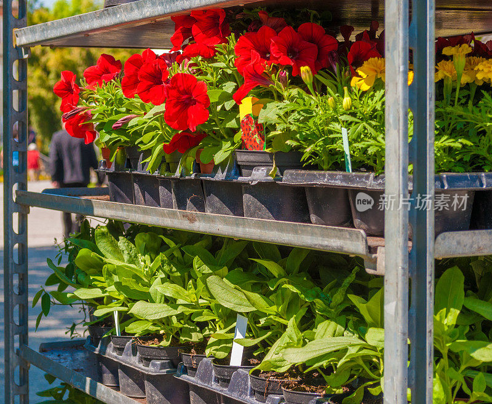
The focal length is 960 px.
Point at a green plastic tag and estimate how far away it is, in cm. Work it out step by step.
Position in the image: (346, 150)
Endpoints: (344, 128), (349, 172)
Span in pixels = sqrt((349 - 344)**2 + (172 - 128)**2) = 44 px
Real span ~ 7.9 cm
Depth = focal length * real span / span in pixels = 960 * 7.9 / 44 = 172.4 cm
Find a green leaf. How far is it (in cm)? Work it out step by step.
Position in the image: (320, 348)
Endpoints: (283, 357), (363, 340)
Span in pixels = sqrt((363 - 283)**2 + (357 - 340)**2) = 82 px
Real span ~ 14.7 cm
Depth = focal length * real span / span in pixels = 960 * 14.7 / 82 = 172.1 cm
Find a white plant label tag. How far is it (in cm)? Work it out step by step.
Position in the image: (238, 335)
Endpoints: (235, 365), (242, 315)
Span in pixels = sqrt((242 - 235)**2 + (365 - 315)**2) = 50 px
Real span ~ 10.6 cm
Depth = focal length * real span / span in pixels = 960 * 10.6 / 50 = 203.5 cm
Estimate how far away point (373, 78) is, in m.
1.774
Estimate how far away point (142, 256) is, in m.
2.409
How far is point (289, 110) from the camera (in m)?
1.842
